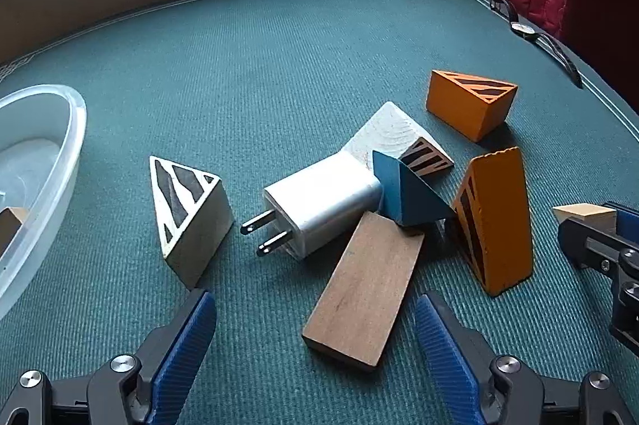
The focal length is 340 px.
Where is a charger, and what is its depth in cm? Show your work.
Location: (312, 206)
Edge pixels: (290, 176), (330, 239)
Size in the image = √((330 − 290)² + (239 − 176)²) = 75 px
Real size ≈ 3.1 cm
Depth = focal length × real size / size in the image = 340 × 3.1 / 75 = 14.1 cm
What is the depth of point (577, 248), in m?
0.125
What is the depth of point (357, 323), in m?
0.110
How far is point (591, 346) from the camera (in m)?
0.105
